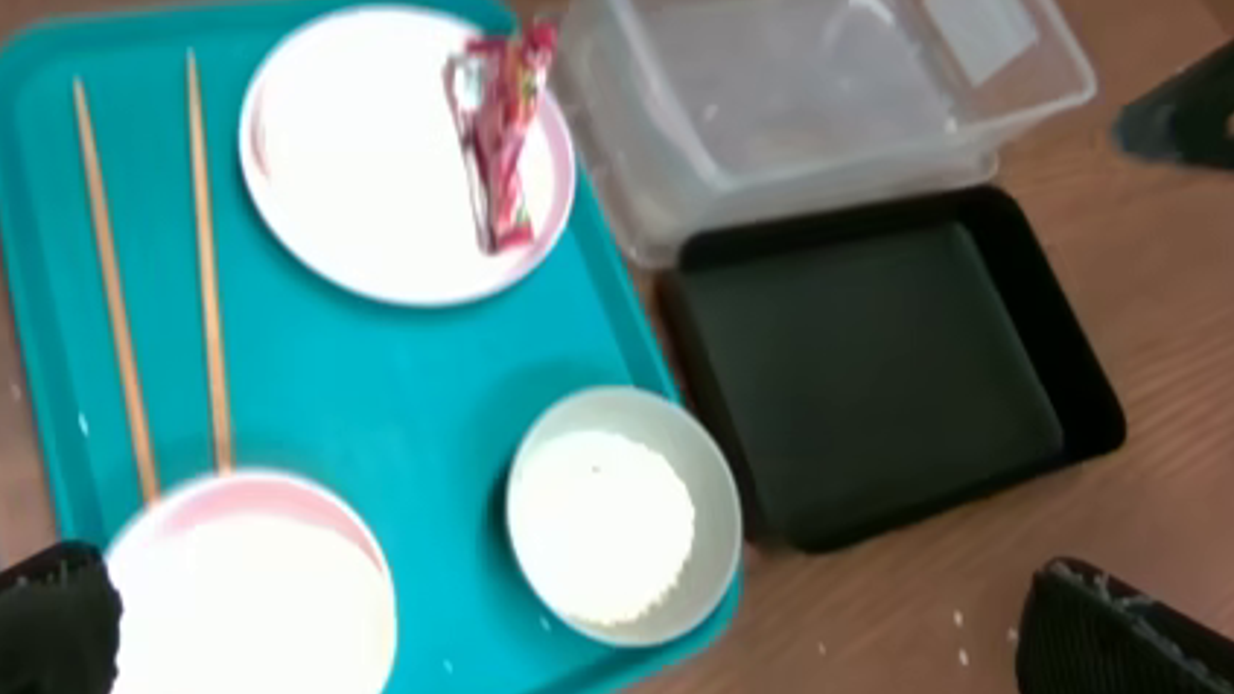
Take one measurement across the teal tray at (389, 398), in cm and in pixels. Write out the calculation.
Real size ≈ 30.3 cm
Edge pixels: (44, 457), (628, 280)
Size in pixels = √((628 - 44)² + (457 - 280)²) = 610 px
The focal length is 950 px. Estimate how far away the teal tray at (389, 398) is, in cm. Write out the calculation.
Depth = focal length × real size / size in pixels = 950 × 30.3 / 610 = 47.2 cm
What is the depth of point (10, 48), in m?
0.478
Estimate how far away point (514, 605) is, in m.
0.462
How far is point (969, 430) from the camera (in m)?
0.593
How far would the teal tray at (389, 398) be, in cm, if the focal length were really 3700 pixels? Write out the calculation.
Depth = focal length × real size / size in pixels = 3700 × 30.3 / 610 = 183.8 cm
